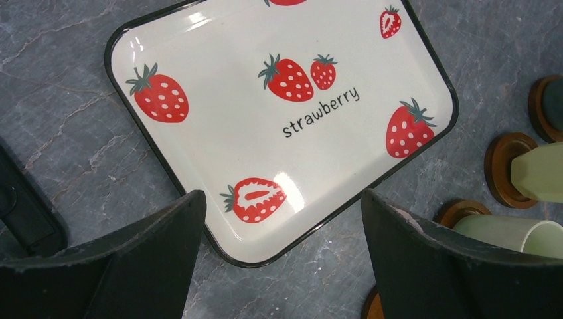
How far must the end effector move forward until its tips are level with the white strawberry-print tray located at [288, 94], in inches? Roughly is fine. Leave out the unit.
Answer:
7
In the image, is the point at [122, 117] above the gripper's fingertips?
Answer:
yes
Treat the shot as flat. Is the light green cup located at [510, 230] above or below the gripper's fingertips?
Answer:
below
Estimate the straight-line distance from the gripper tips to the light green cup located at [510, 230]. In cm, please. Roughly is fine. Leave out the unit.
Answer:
28
